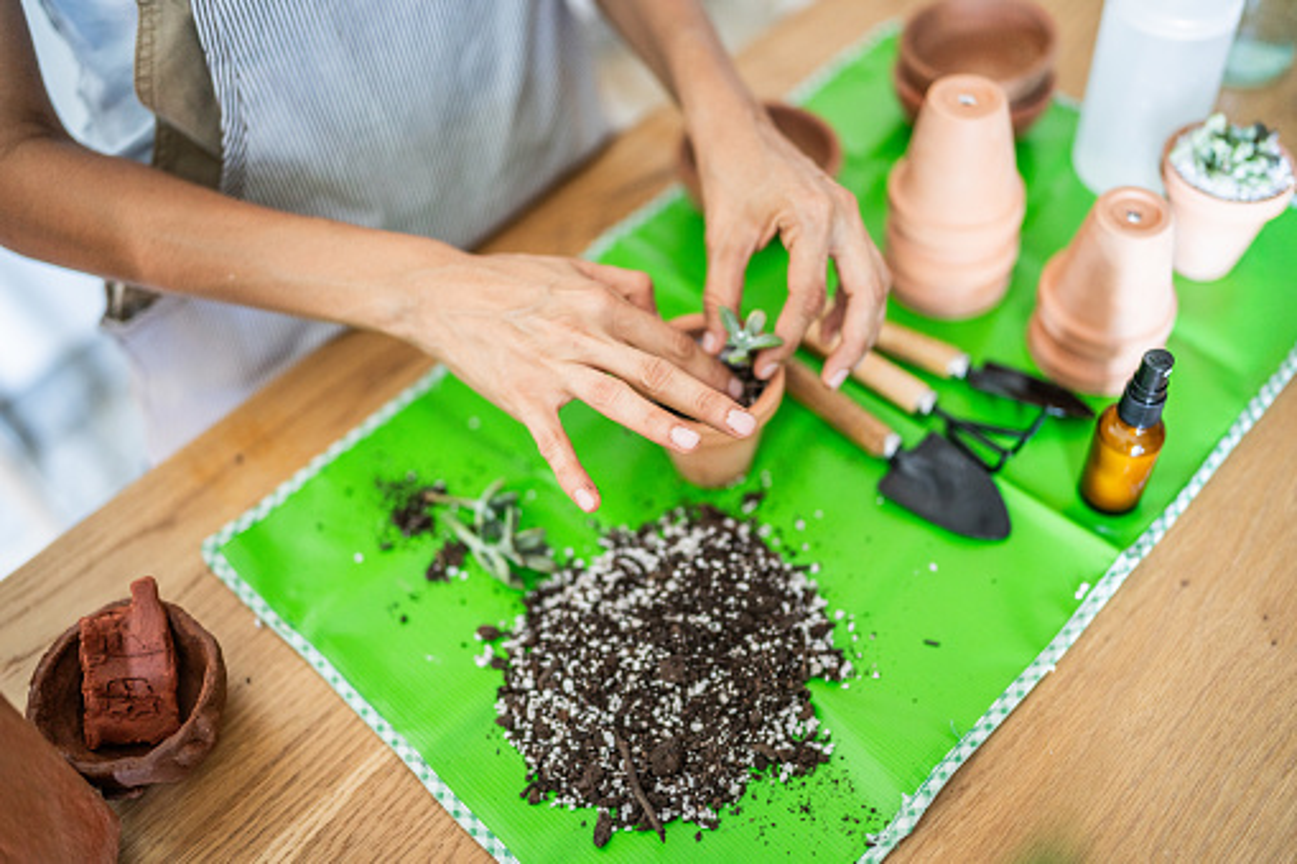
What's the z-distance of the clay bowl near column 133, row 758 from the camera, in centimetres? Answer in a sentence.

The camera is separated from the clay bowl near column 133, row 758 by 67.0 centimetres.

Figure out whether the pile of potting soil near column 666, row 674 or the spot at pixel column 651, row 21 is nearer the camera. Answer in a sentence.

For the spot at pixel column 651, row 21 versus the pile of potting soil near column 666, row 674, closer to the camera is the pile of potting soil near column 666, row 674.

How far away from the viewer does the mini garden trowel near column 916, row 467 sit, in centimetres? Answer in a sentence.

The distance between the lens and the mini garden trowel near column 916, row 467 is 78.6 centimetres.

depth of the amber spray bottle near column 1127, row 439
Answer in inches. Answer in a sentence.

The amber spray bottle near column 1127, row 439 lies at roughly 28.9 inches from the camera.

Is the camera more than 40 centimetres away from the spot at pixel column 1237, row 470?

Yes.

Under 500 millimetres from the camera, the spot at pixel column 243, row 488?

No.

